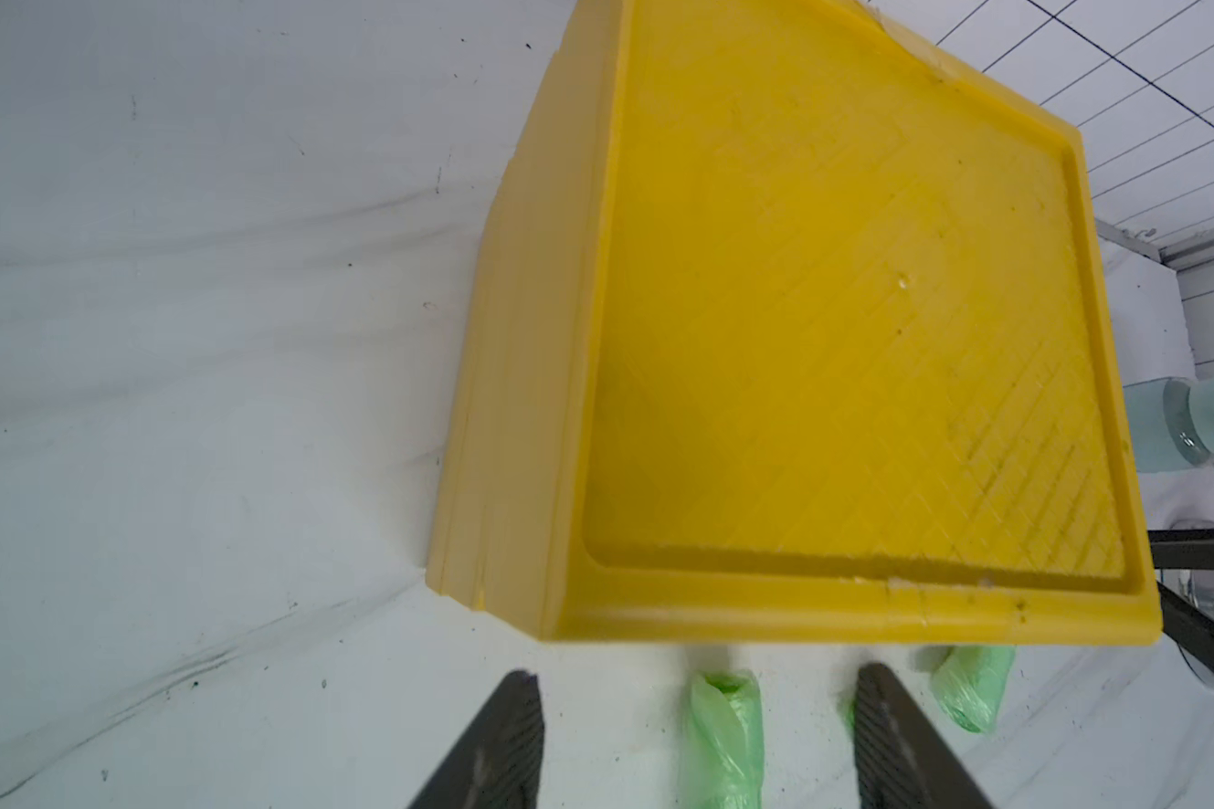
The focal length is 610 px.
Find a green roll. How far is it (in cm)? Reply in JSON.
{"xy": [723, 719], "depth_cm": 31.9}
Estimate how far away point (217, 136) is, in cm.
30.3
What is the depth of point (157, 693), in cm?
24.4
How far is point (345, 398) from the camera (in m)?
0.301
